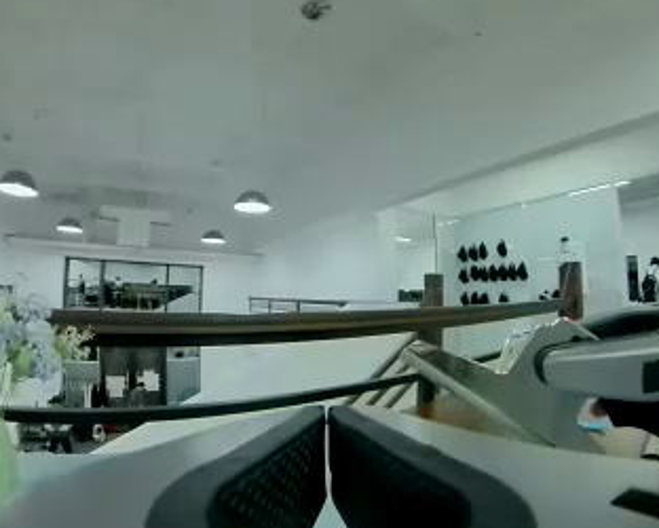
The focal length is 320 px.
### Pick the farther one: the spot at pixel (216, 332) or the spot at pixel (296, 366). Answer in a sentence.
The more distant is the spot at pixel (296, 366).

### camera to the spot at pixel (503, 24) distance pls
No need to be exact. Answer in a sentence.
That's 2.2 m.

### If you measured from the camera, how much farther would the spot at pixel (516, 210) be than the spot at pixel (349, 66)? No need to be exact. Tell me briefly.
Just about 1.0 m.

